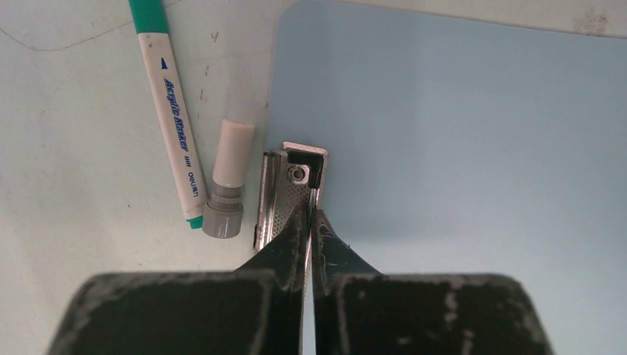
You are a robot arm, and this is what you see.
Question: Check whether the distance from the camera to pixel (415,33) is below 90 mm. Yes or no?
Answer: no

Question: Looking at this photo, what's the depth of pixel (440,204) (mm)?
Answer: 141 mm

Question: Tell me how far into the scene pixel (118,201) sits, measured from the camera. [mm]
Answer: 179 mm

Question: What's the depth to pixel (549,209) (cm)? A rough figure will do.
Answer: 13 cm

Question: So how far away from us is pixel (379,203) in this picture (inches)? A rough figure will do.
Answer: 6 in

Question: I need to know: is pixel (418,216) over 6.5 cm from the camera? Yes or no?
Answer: yes

